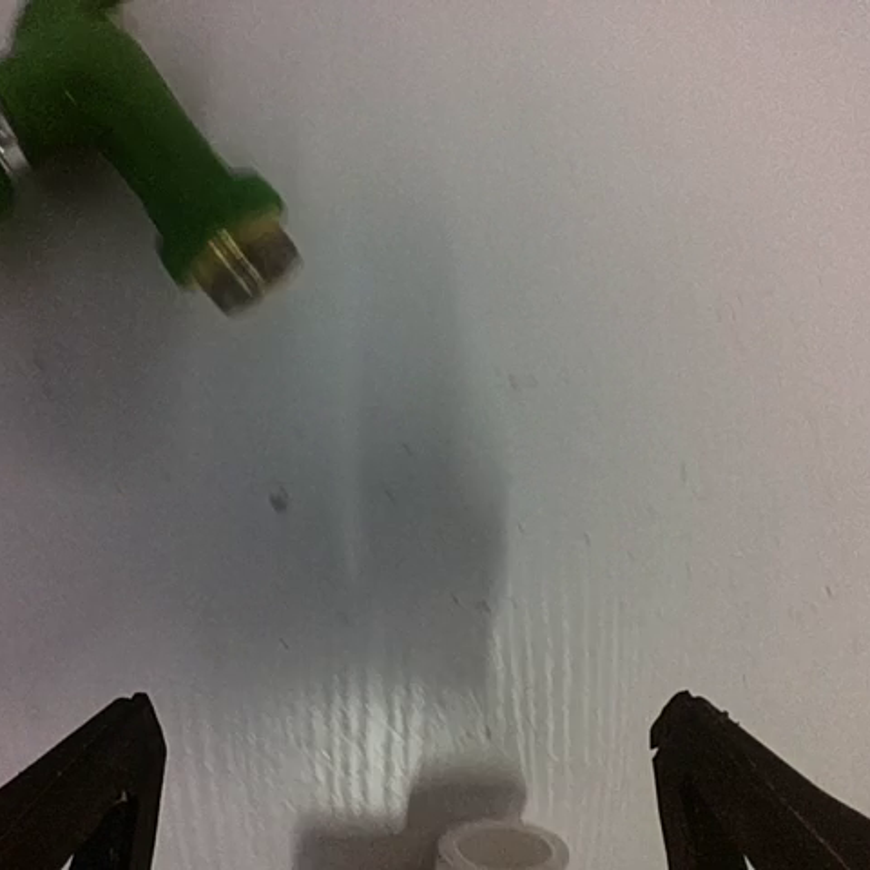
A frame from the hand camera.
Query: Rejecting the object shown lower in the frame, which of the fitting near 502,847 or the green tap near 69,136 would be chosen?
(a) the green tap
(b) the fitting
Result: a
Query: Measuring horizontal pixel position from the image's left edge, is the green tap near 69,136 farther from that edge than the fitting near 502,847?
(a) no
(b) yes
Result: a
Query: Which gripper side, left or right, should face away from the green tap near 69,136 for a sideways push, as the camera sees it?
(a) left
(b) right
Result: b
Query: If the image is revealed gradually from the bottom up, which of the fitting near 502,847 or the green tap near 69,136 appears first?
(a) the fitting
(b) the green tap
Result: a
